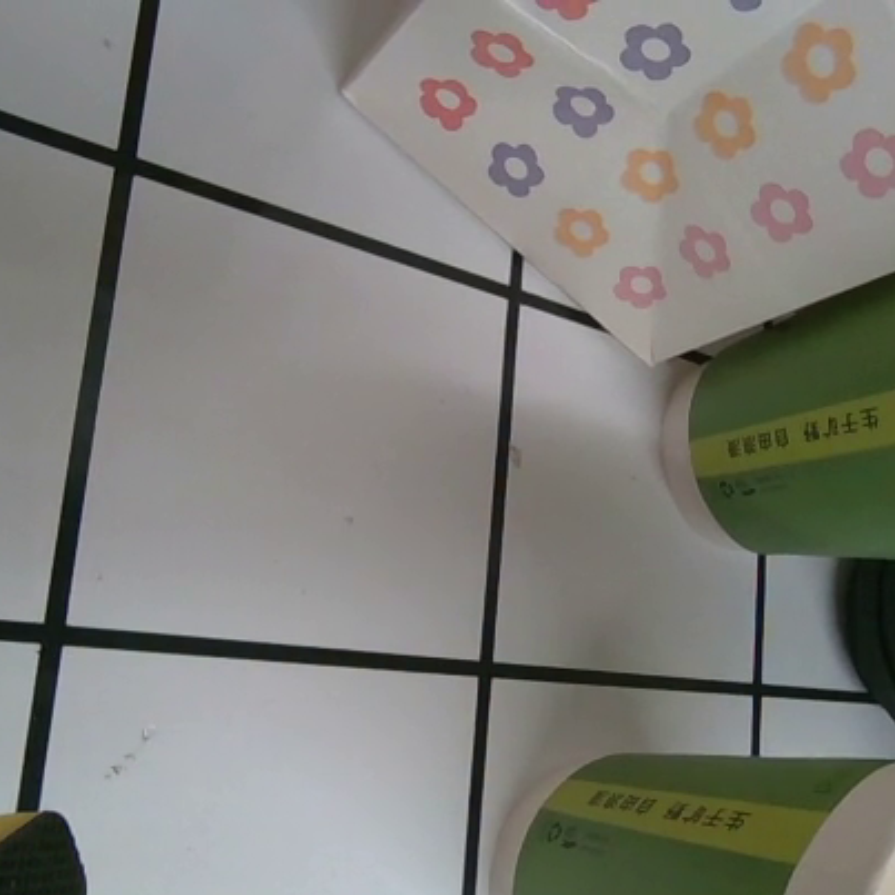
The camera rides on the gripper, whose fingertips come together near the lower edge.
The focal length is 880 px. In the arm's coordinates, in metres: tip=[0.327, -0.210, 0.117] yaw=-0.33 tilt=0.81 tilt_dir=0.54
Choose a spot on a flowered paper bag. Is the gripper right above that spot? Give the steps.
Flowered paper bag: pixel (762, 134)
Where the gripper would land: (209, 757)
Gap right in the picture ≈ 0.087 m
Gap up in the picture ≈ 0.129 m
Picture right, in the arm's axes = (cos(yaw), sin(yaw)) = (cos(-0.33), sin(-0.33)) = (0.946, -0.324)
Picture up, in the arm's axes = (-sin(yaw), cos(yaw)) = (0.324, 0.946)
Move = gap right · picture right + gap up · picture up = 0.087 · (0.946, -0.324) + 0.129 · (0.324, 0.946) = (0.124, 0.094) m
New position = tip + move = (0.327, -0.210) + (0.124, 0.094) = (0.451, -0.116) m
Length of the move = √(0.124² + 0.094²) = 0.156 m
Lined up (within 0.02 m)? 0.156 ≥ 0.02, so no
